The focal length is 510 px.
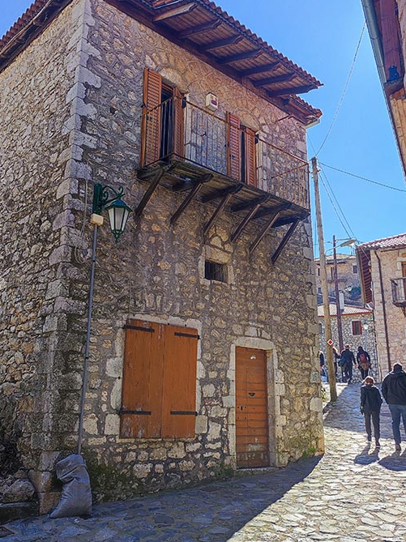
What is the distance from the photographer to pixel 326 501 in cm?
635

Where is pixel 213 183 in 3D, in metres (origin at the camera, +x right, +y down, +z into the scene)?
(0.16, -1.37, 7.96)

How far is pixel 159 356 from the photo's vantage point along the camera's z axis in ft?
23.7

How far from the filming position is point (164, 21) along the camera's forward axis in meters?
8.40

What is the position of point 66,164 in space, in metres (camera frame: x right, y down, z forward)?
(-1.85, -1.46, 6.92)

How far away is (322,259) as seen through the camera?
50.9 feet

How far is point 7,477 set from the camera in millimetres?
5966

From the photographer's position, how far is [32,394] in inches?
250

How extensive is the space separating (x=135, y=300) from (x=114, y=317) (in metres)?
0.44

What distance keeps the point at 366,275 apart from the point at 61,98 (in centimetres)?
1936

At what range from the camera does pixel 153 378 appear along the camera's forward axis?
707cm

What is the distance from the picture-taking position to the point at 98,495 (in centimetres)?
620

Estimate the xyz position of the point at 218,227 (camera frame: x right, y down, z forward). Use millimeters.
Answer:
(260, -744, 8657)

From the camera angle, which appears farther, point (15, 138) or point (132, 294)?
point (15, 138)

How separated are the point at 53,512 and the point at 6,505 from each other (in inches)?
19.4

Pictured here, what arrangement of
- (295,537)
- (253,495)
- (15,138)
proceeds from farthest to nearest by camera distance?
1. (15,138)
2. (253,495)
3. (295,537)

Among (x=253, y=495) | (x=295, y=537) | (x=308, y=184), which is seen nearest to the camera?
(x=295, y=537)

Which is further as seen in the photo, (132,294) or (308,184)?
(308,184)

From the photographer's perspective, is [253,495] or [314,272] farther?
[314,272]

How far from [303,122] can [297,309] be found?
434 cm

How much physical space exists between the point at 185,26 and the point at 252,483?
740cm

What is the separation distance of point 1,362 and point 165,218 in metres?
3.12

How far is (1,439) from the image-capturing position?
6623 millimetres
